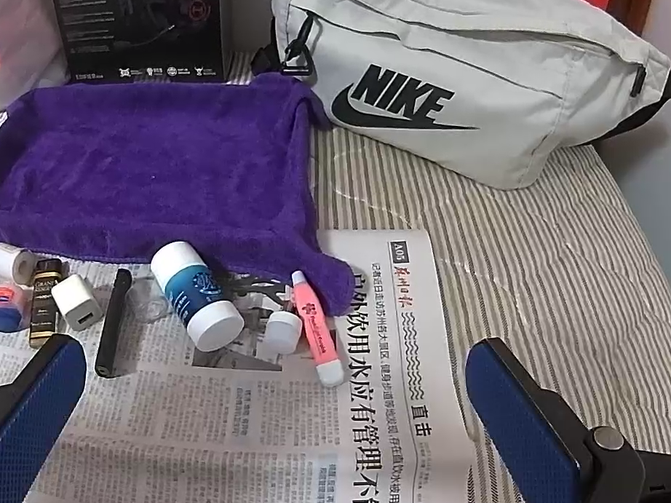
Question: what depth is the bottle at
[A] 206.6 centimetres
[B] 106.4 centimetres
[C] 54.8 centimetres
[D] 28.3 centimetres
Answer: D

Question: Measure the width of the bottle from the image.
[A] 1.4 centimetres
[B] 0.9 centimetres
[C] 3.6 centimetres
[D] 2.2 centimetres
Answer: C

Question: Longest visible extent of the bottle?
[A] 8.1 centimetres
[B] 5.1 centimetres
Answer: A

